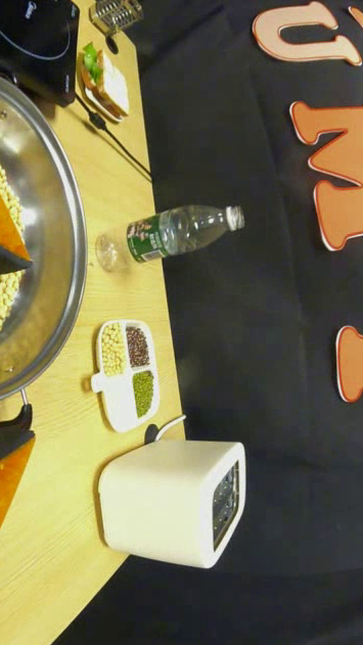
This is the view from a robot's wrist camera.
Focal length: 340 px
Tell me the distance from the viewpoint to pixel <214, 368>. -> Approximately 0.714 metres.
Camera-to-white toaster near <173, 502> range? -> About 0.318 metres.
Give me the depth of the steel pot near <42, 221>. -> The depth is 0.297 metres.
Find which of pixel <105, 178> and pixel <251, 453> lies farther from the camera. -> pixel <251, 453>
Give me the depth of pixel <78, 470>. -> The camera is 0.345 metres from pixel <78, 470>.
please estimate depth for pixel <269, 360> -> Its depth is about 0.667 metres.
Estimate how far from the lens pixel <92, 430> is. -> That's 0.387 metres.
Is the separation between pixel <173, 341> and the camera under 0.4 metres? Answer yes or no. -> No
